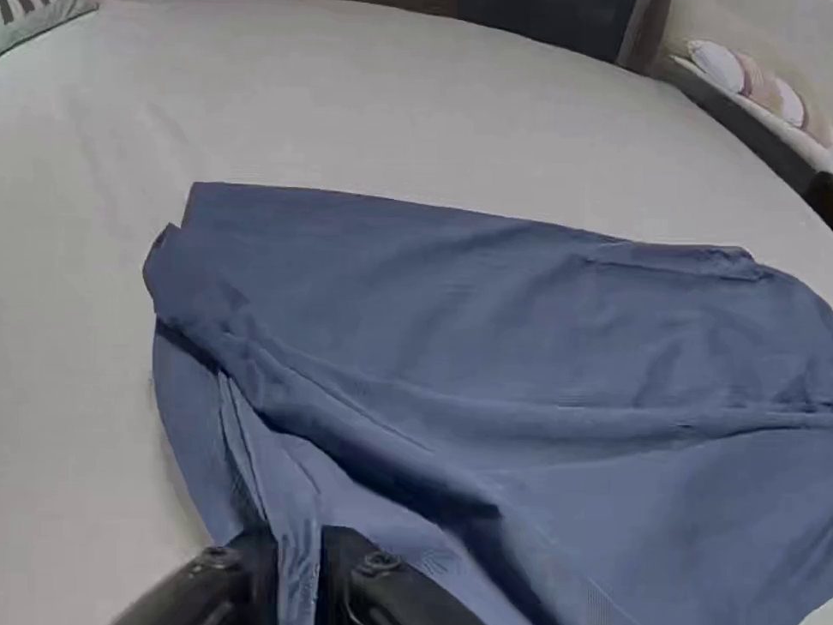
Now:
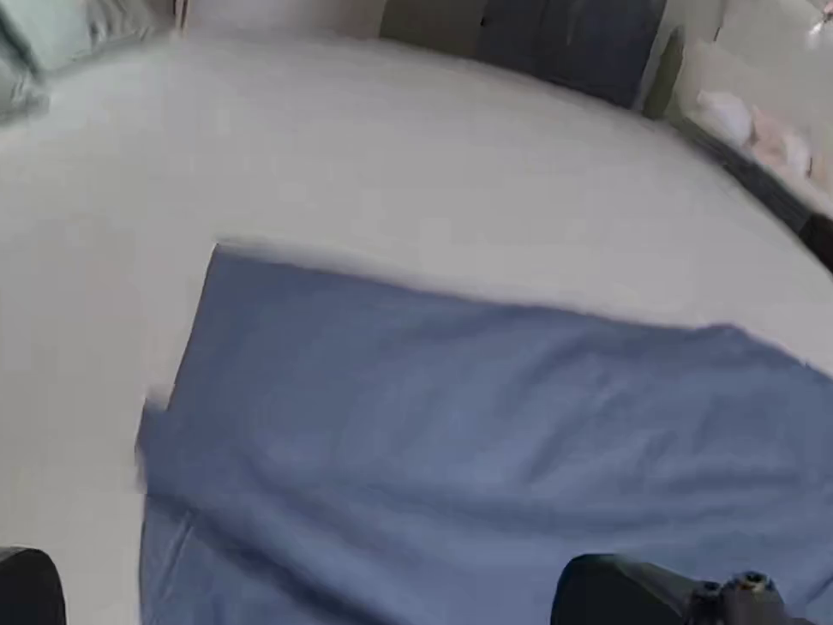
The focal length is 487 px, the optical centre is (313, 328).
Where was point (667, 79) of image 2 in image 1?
[654, 27]
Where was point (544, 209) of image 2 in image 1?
[562, 210]
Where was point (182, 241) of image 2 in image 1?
[63, 327]
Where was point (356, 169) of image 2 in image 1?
[315, 172]
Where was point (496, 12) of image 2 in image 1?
out of view
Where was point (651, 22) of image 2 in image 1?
out of view
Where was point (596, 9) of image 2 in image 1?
out of view
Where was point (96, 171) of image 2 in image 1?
out of view
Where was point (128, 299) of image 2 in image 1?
out of view
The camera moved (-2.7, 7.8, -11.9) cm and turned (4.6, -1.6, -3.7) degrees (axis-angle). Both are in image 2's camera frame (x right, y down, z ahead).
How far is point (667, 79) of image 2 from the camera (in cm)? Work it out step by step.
Match in image 1: (654, 27)
Lens distortion: too large to triangulate
Depth ≈ 217.5 cm
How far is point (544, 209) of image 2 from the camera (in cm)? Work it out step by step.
Match in image 1: (562, 210)
Lens distortion: too large to triangulate
Depth ≈ 51.1 cm
